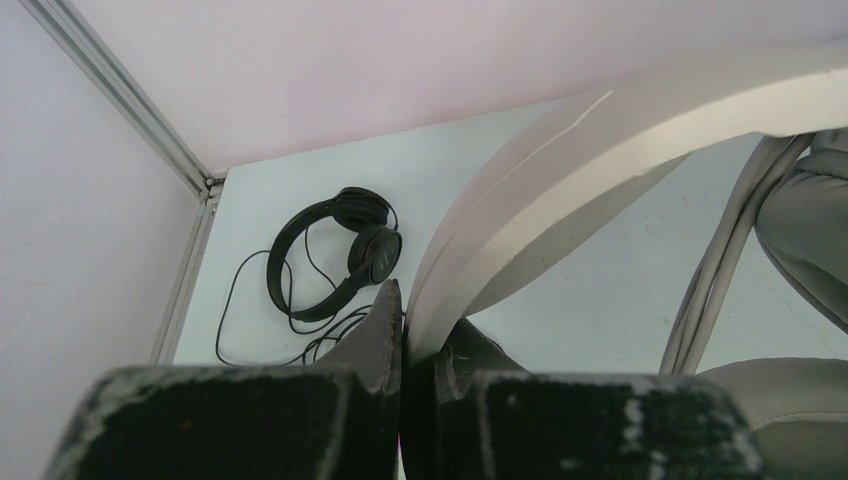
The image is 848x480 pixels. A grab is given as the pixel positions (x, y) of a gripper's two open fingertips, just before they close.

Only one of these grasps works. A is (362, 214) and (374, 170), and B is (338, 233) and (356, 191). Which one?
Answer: B

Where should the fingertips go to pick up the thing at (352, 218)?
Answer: [[340, 257], [384, 291]]

